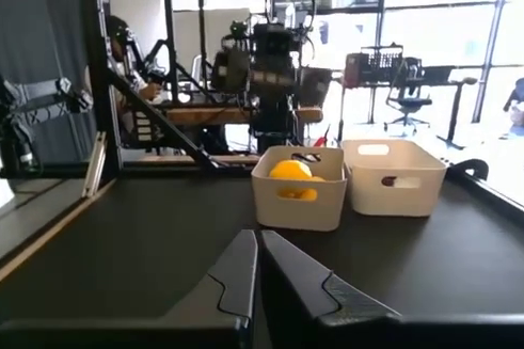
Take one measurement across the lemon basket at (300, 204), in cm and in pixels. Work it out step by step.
Actual size ≈ 13.3 cm
Edge pixels: (253, 186), (345, 190)
Size in pixels = √((345 - 253)² + (190 - 186)²) = 92 px
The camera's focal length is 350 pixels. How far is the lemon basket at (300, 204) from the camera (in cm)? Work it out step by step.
Depth = focal length × actual size / size in pixels = 350 × 13.3 / 92 = 50.6 cm
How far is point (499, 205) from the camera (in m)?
0.55
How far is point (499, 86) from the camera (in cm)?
314.0
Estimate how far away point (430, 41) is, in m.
3.13
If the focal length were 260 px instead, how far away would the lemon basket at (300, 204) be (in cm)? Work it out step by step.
Depth = focal length × actual size / size in pixels = 260 × 13.3 / 92 = 37.6 cm
